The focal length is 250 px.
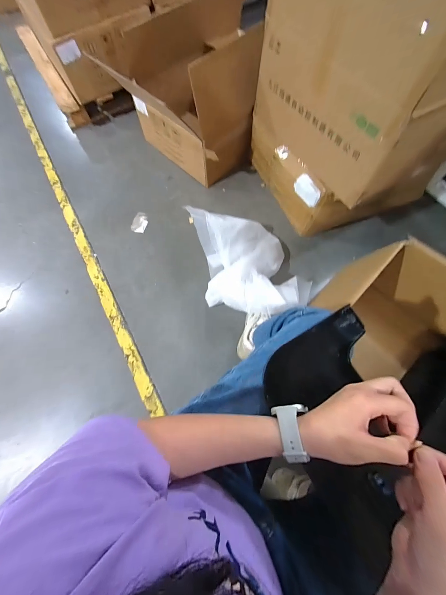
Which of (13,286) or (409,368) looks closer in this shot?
(409,368)

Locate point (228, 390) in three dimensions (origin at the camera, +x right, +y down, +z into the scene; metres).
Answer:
(0.007, 0.150, 0.430)

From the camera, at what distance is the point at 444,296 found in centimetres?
79.7

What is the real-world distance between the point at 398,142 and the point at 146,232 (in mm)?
899

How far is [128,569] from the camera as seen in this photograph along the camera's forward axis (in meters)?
0.157

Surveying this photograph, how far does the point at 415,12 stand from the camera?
0.440 m

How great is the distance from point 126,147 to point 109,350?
1.038m

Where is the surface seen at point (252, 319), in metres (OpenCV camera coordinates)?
(0.094, 0.069, 0.854)

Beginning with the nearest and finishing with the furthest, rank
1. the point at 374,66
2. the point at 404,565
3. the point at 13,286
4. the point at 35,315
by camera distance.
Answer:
1. the point at 404,565
2. the point at 374,66
3. the point at 35,315
4. the point at 13,286

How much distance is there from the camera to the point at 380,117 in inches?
22.25

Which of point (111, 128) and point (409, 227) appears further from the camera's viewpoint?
point (111, 128)

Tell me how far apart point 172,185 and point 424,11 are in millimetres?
928

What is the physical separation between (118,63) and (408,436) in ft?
5.331

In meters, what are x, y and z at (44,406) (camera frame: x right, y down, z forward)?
(-0.586, 0.352, 0.823)

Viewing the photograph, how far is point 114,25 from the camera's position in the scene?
3.187ft

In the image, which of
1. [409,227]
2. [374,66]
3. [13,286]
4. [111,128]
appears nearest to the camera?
[374,66]

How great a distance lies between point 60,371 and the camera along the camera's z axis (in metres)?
0.846

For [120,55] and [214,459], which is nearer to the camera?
[214,459]

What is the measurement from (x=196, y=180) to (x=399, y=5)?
2.773 ft

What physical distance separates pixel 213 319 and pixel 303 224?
52.1 cm

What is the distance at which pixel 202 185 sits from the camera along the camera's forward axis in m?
1.146

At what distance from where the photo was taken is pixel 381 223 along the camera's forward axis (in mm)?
1119

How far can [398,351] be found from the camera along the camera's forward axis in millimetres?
949
